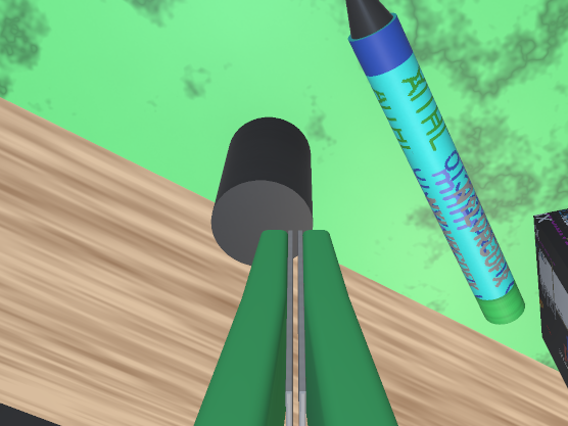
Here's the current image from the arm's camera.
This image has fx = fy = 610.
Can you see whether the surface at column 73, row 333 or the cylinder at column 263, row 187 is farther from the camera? The surface at column 73, row 333 is more distant.
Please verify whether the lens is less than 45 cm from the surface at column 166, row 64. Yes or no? yes
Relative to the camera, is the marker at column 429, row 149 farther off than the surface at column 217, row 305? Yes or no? no
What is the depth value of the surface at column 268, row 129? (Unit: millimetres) Depth: 204 mm.
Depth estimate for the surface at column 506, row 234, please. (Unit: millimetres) 236 mm.
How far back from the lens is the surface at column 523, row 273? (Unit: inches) It's roughly 9.6 in from the lens.
